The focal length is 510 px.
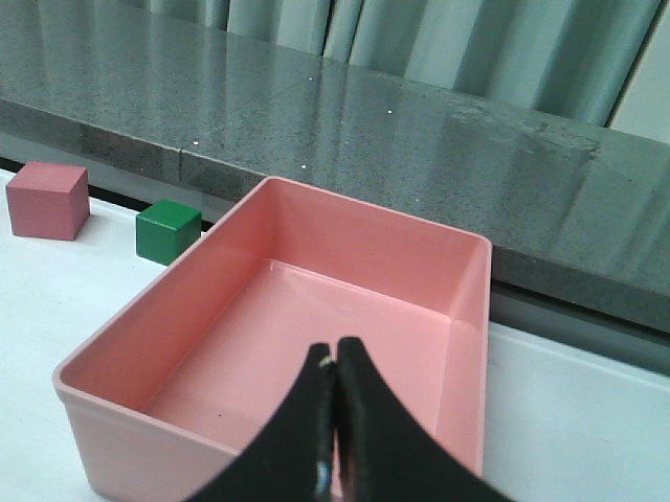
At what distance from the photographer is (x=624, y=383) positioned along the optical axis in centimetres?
51.4

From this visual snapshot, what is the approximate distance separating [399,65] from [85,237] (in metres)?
0.789

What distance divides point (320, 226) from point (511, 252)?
7.62 inches

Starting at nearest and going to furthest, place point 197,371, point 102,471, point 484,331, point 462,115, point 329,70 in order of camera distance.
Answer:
1. point 102,471
2. point 484,331
3. point 197,371
4. point 462,115
5. point 329,70

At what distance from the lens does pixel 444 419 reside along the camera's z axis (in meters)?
0.405

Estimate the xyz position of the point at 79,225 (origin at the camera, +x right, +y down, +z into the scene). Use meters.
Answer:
(-0.274, -0.015, 0.563)

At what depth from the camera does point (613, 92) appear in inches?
39.76

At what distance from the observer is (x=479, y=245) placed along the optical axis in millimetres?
501

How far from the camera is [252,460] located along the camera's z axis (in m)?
0.070

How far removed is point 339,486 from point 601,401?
1.555ft

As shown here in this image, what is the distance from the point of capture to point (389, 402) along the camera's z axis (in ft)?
0.281

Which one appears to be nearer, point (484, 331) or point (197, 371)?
point (484, 331)

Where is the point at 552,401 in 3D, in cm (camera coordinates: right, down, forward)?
(20.1, 14.8, 47.4)

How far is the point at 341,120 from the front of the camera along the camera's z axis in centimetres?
76.3

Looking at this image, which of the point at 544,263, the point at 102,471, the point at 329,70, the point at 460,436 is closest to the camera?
the point at 102,471

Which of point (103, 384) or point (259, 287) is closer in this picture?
point (103, 384)

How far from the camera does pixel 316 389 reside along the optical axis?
9.0cm

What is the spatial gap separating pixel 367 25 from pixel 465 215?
634mm

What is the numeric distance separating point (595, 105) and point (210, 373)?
0.941m

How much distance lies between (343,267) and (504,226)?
0.583 ft

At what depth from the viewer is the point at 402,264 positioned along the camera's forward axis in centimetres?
53.5

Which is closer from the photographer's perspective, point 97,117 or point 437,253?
point 437,253

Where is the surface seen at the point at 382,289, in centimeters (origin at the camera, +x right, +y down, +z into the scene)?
(5.5, 5.4, 55.7)
